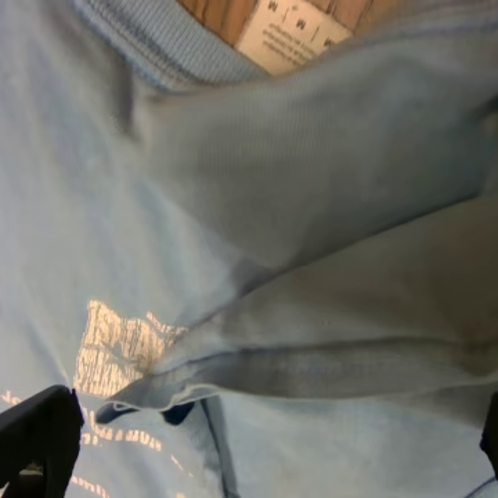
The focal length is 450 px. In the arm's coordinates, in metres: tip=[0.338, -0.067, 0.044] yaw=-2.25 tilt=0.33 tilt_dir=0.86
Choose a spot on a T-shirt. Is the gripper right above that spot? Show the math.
T-shirt: at (392, 233)
Spot straight below the gripper: (324, 320)
Offset right in the image ≈ 0.016 m
Offset up in the image ≈ 0.025 m
Image right, in the arm's axes = (cos(yaw), sin(yaw)) = (cos(-2.25), sin(-2.25)) = (-0.628, -0.778)
Image up, in the arm's axes = (-sin(yaw), cos(yaw)) = (0.778, -0.628)
Move = offset right * image right + offset up * image up = 0.016 * (-0.628, -0.778) + 0.025 * (0.778, -0.628) = (0.009, -0.028) m
Goal = tip + move = (0.338, -0.067) + (0.009, -0.028) = (0.347, -0.095) m
Length of the move = sqrt(0.009^2 + (-0.028)^2) = 0.029 m
Lined up (within 0.02 m)? 0.029 >= 0.02, so no
